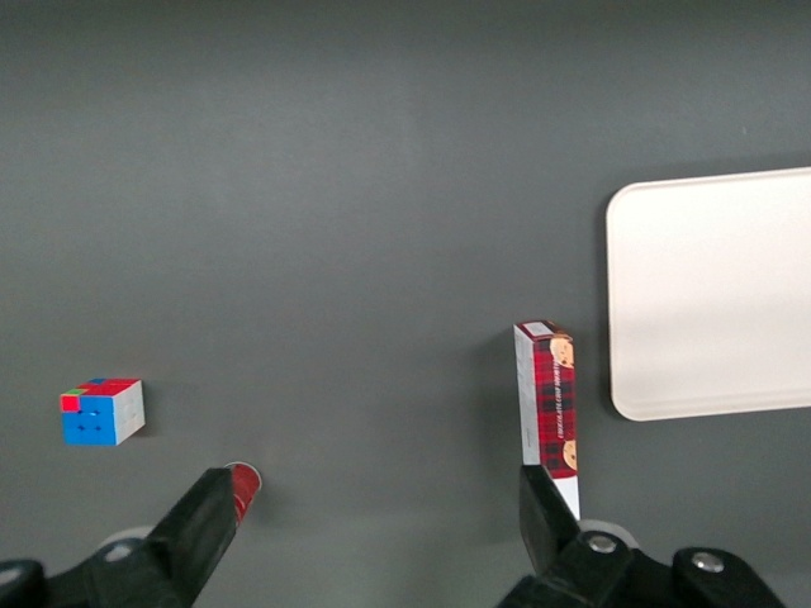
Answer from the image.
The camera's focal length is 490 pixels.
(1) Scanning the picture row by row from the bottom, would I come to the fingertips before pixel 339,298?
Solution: yes
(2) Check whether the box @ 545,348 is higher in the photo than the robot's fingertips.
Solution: yes
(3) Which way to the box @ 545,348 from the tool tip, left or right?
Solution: right
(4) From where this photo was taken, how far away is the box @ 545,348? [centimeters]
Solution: 47 centimeters
